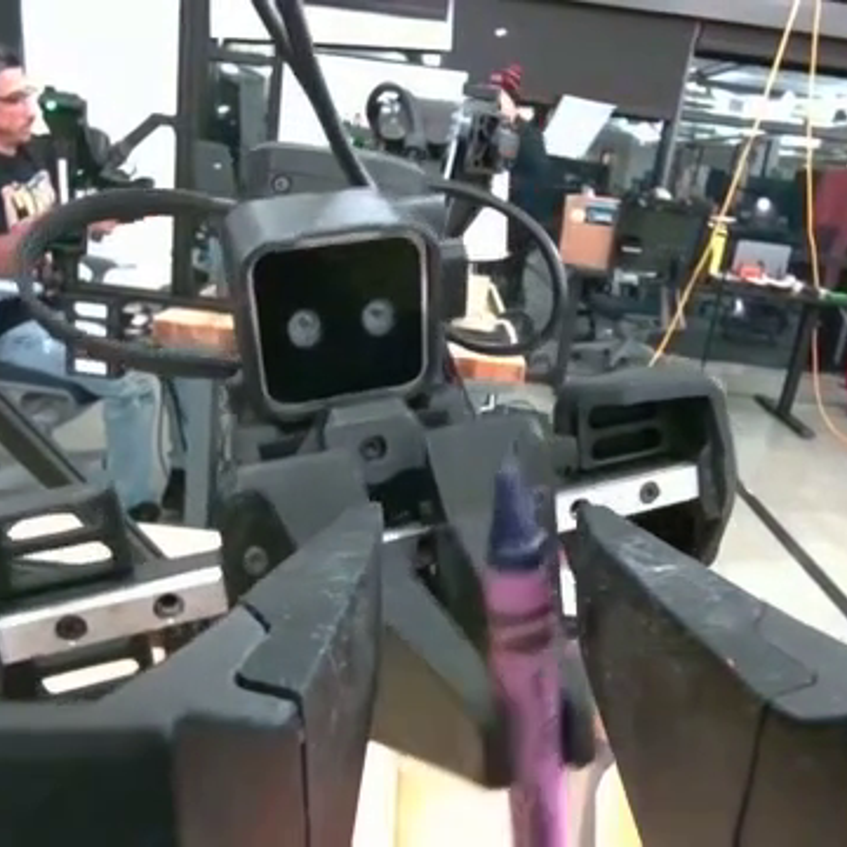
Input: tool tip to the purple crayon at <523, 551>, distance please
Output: About 0.5 cm straight-line.
